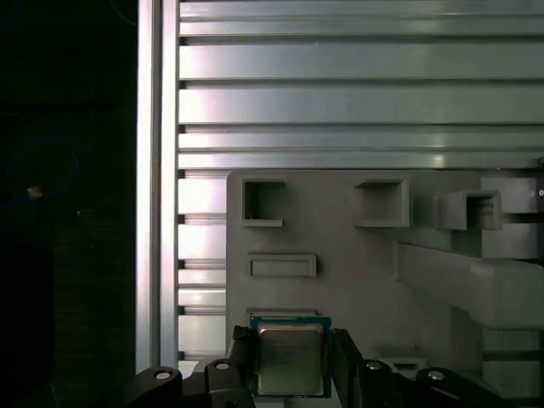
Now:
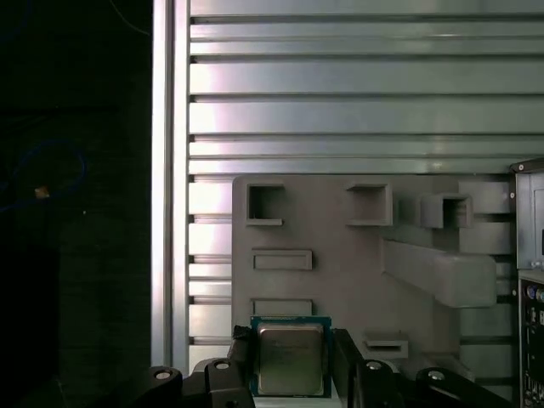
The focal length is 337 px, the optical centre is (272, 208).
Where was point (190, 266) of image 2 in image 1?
[180, 272]
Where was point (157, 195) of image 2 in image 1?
[143, 192]
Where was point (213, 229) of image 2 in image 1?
[205, 230]
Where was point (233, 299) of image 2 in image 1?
[227, 309]
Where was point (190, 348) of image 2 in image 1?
[180, 363]
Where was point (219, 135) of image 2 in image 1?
[212, 126]
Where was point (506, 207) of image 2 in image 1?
[533, 207]
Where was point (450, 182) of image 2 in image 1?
[472, 178]
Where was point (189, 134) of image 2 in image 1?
[178, 124]
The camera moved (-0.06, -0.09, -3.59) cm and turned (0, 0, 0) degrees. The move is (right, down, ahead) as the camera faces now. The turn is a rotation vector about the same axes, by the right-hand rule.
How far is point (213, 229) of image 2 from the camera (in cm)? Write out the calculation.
In image 1: (205, 230)
Lens distortion: small
With the camera's turn undone = (205, 230) rotated by (0, 0, 0) degrees = (205, 230)
Parallax in x = 205 - 213 = -8 px, too small to triangulate
Depth ~ 33.1 cm
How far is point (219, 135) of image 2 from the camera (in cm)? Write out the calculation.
In image 1: (212, 126)
Lens distortion: small
With the camera's turn undone = (212, 126) rotated by (0, 0, 0) degrees = (212, 126)
Parallax in y = 126 - 135 = -9 px, too small to triangulate
Depth ~ 33.5 cm
